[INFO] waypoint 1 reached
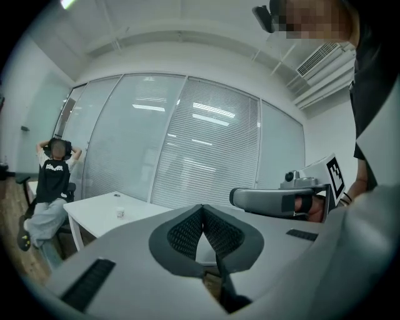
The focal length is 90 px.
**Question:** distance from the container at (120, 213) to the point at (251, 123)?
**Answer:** 148.9 centimeters.

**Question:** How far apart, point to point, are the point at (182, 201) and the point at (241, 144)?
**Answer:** 86.1 centimeters.

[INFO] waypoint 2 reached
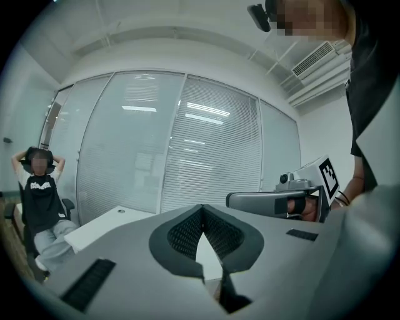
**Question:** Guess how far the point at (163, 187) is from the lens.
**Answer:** 78.2 centimeters.

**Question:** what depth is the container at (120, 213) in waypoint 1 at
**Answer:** 42.3 centimeters.

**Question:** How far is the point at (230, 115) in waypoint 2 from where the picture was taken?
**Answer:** 100.6 centimeters.

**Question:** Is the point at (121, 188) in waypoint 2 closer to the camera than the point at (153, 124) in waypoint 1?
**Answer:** Yes.

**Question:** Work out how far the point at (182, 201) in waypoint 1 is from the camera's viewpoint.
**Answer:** 85.5 centimeters.

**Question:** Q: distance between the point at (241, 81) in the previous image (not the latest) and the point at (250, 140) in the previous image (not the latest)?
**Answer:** 96.2 centimeters.

